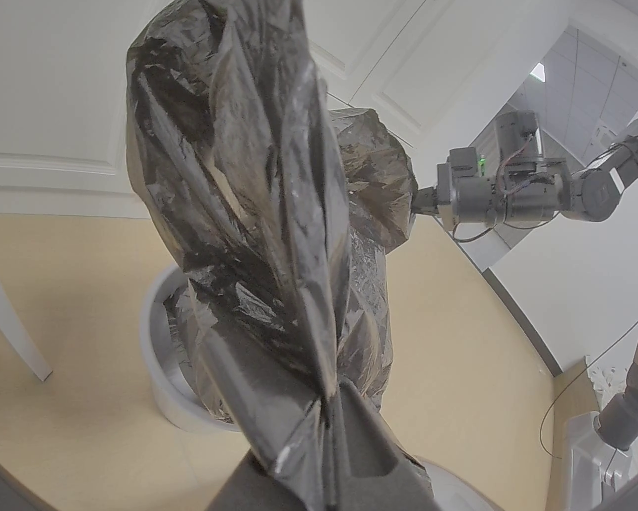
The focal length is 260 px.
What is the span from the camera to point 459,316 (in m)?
1.208

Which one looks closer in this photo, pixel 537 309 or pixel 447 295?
pixel 447 295

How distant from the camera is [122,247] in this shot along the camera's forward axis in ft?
1.585

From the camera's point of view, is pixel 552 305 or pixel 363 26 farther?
pixel 552 305

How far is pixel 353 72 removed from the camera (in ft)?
1.666

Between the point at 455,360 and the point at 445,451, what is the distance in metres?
0.416

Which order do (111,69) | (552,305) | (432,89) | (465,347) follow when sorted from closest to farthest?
(111,69), (432,89), (465,347), (552,305)

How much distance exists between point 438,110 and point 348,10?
1.632 ft

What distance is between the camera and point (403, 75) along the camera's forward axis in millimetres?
567

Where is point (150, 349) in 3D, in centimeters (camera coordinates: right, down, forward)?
(-15.6, 8.8, 20.5)

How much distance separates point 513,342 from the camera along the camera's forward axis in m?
1.423

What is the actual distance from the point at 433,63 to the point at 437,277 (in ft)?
3.618

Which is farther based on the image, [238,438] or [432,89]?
[432,89]

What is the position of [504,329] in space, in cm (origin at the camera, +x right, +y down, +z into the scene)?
(125.7, 51.6, 148.2)

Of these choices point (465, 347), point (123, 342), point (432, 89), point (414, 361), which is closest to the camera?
point (123, 342)

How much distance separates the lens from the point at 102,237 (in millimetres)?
466

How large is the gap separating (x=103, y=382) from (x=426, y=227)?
2128 mm

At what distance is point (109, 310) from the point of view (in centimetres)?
39.1

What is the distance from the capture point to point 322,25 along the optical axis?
387 millimetres

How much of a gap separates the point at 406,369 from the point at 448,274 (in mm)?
993

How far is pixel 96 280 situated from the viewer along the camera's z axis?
0.406m

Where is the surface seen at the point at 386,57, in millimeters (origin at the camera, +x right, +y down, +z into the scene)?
(162, -470, 504)

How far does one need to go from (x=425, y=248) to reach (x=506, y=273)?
0.942 metres
